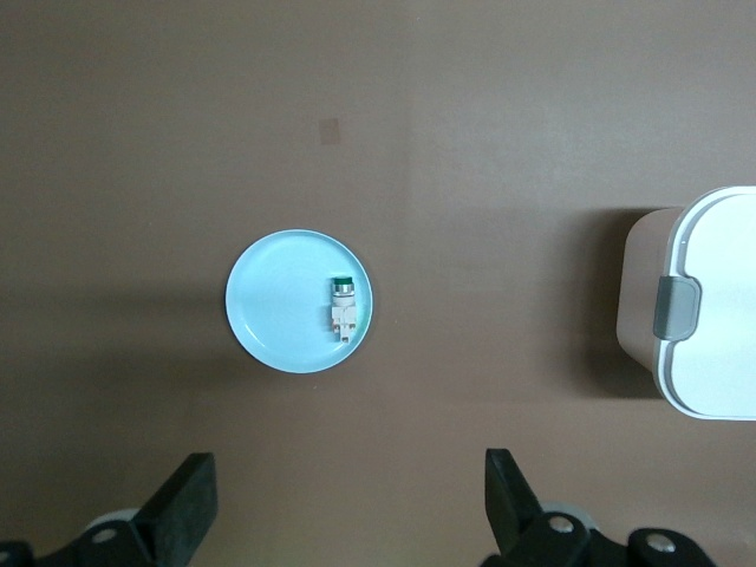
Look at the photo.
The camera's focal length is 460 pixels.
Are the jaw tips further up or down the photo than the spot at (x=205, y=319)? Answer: Down.
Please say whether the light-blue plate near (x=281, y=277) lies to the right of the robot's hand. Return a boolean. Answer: false
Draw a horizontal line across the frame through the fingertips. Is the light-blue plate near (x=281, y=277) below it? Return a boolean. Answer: False.
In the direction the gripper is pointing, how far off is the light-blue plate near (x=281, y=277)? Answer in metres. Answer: Roughly 0.427 m.
